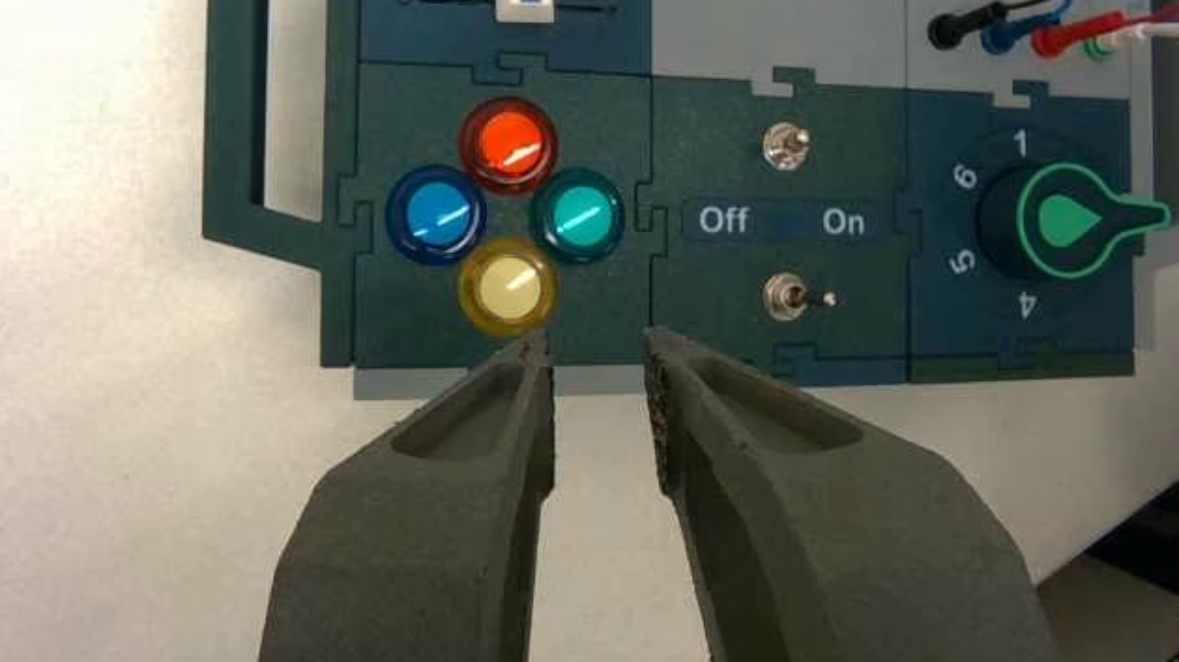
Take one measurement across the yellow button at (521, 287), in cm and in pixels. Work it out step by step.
Actual span ≈ 3.2 cm
Edges: (459, 287), (556, 287)
Span in pixels = 556 - 459 = 97 px
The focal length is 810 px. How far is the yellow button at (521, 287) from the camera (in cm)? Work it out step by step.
Distance = focal length · actual span / span in pixels = 810 · 3.2 / 97 = 26.7 cm
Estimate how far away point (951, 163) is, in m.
0.307
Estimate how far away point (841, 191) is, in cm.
29.8
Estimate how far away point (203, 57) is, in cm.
33.5
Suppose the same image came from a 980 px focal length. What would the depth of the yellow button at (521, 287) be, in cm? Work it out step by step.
Distance = focal length · actual span / span in pixels = 980 · 3.2 / 97 = 32.3 cm
